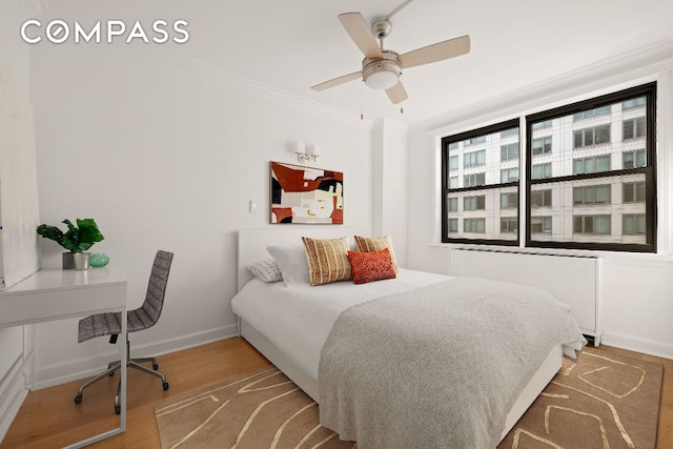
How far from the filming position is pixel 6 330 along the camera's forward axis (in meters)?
1.71

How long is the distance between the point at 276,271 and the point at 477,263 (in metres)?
2.33

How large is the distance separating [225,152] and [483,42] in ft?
7.81

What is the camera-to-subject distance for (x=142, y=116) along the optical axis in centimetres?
248

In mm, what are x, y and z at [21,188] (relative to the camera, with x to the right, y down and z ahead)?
(-1746, -198, 1690)

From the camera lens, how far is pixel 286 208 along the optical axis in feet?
10.8

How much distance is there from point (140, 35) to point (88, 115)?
71 cm

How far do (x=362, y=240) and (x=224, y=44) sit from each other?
2.04 metres

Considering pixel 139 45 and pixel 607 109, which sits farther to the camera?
pixel 607 109

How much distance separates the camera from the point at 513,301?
1.91m

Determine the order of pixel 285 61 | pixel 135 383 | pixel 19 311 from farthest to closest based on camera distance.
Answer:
pixel 285 61 → pixel 135 383 → pixel 19 311

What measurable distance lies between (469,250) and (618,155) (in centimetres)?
164

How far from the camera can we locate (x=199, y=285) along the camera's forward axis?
2.78m

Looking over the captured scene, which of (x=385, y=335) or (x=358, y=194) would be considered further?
(x=358, y=194)

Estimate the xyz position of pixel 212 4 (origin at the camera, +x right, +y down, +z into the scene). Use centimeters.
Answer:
(-80, -142, 197)

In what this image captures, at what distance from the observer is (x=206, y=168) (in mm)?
2797

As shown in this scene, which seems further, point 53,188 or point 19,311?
point 53,188

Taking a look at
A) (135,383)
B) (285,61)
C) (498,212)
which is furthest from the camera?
(498,212)

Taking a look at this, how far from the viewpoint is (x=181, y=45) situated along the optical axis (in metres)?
2.43

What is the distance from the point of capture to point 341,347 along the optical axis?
62.2 inches

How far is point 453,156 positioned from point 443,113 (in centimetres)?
62

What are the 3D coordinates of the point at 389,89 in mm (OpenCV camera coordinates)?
(413, -1048, 2373)

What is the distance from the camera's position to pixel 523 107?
3324 mm
